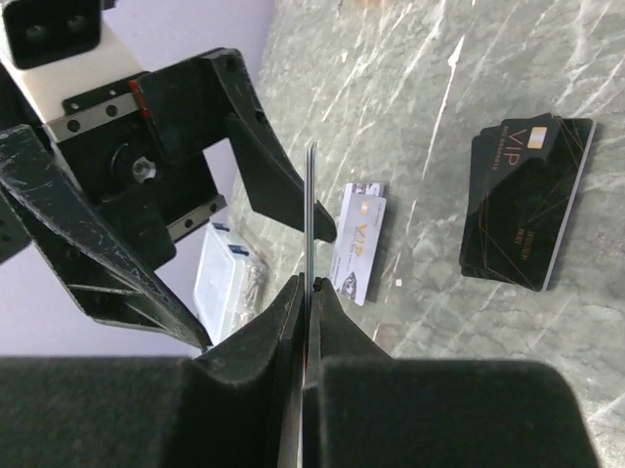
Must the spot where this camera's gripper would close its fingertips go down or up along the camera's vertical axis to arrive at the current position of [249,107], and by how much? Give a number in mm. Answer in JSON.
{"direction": "up", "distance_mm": 90}

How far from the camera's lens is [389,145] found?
0.344 metres

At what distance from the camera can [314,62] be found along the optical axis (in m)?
0.511

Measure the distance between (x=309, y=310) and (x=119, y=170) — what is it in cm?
17.2

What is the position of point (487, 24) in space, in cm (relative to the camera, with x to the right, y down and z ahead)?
(11.2, -13.3, 26.3)

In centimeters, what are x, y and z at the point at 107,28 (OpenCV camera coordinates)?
(-10.4, -10.4, 21.6)

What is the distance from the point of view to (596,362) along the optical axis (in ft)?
0.584

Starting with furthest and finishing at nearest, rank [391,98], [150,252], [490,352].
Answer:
[391,98] > [150,252] > [490,352]

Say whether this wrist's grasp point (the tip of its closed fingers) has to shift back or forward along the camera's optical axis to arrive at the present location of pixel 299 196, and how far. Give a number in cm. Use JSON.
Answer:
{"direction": "forward", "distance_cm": 8.4}

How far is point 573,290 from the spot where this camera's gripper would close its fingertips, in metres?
0.129

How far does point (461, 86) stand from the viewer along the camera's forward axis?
277 mm

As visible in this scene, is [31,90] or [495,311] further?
[495,311]

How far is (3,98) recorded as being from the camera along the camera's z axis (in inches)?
9.39

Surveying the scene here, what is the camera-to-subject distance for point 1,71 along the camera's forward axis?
232 millimetres

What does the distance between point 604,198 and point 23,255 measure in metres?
0.791

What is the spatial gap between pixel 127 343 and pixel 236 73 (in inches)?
28.05

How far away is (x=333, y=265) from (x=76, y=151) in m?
0.222

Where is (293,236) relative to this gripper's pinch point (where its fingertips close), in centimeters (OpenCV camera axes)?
(-2.1, -1.5, 34.3)

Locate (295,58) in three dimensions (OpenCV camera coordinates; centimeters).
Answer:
(-2.3, -23.7, 57.1)

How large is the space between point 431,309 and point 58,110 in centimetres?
23.7

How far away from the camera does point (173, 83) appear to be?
229 mm

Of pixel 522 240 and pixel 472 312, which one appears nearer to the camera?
pixel 522 240

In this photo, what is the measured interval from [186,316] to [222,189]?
24.15 inches

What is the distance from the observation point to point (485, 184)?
0.241 meters

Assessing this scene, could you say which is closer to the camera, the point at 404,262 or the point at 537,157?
the point at 537,157

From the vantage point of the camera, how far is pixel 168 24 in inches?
26.85

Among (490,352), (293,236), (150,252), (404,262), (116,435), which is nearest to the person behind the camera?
(116,435)
